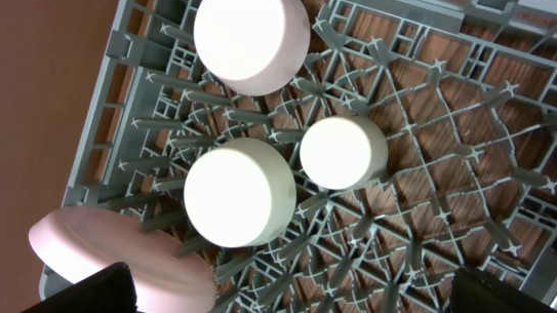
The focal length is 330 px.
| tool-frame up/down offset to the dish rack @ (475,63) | up: 24 mm |
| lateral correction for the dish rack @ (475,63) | right |
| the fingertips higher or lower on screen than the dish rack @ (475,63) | lower |
